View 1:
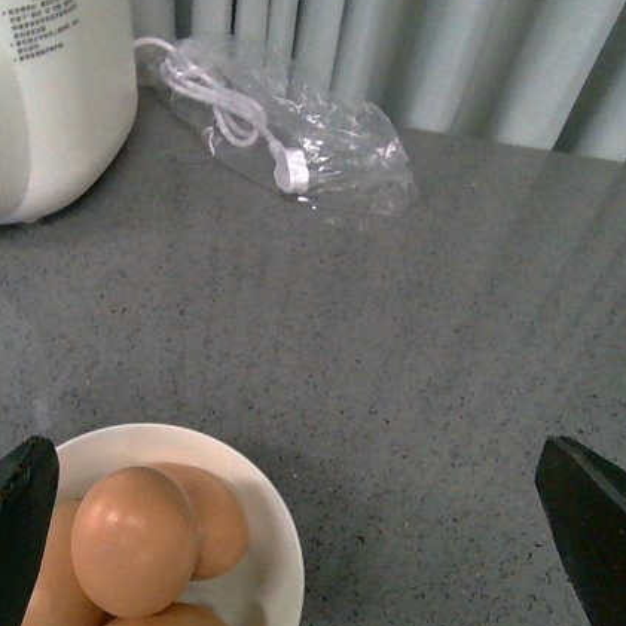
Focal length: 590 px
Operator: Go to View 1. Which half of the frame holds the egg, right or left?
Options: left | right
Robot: left
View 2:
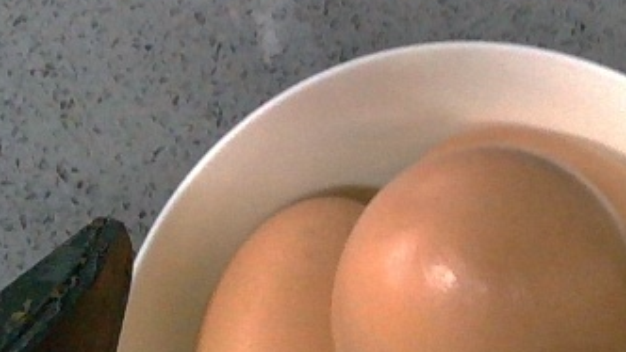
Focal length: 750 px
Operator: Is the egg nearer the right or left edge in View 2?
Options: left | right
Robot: right
